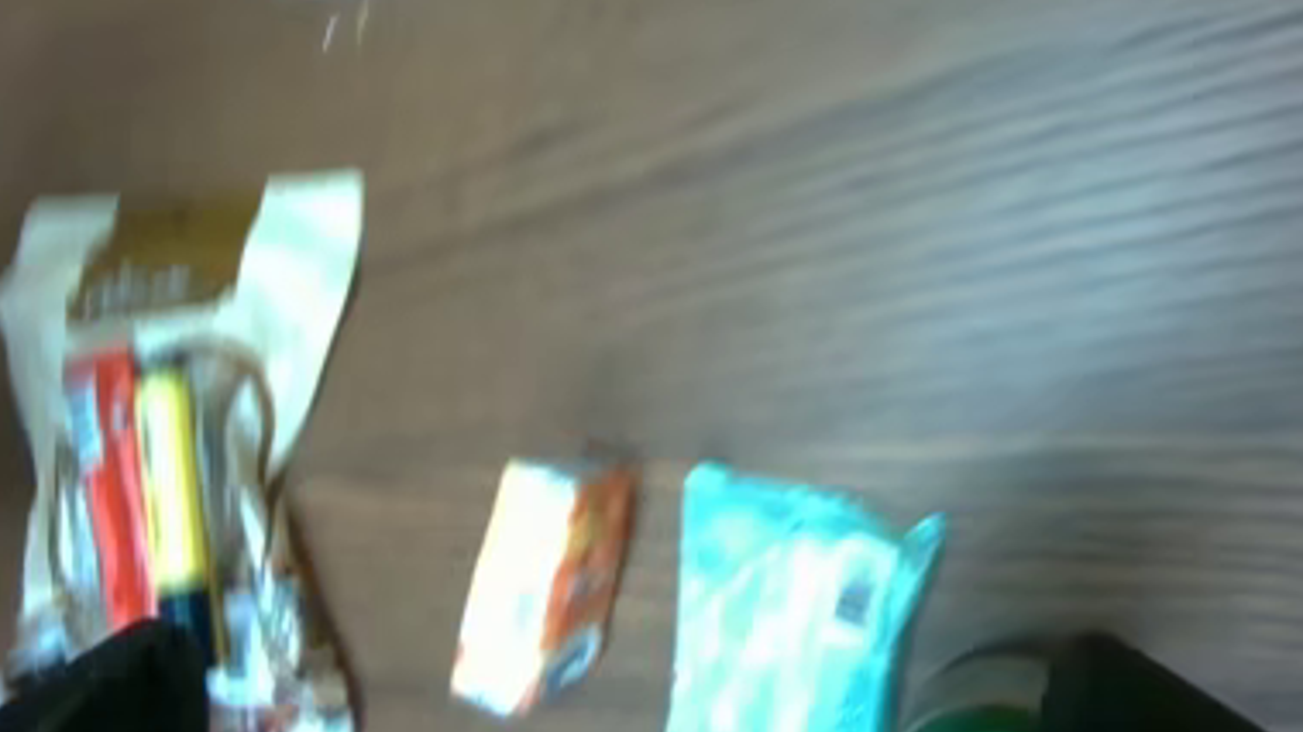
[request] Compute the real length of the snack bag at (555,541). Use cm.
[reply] 7.6 cm.
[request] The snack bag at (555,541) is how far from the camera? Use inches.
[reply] 13.2 in.
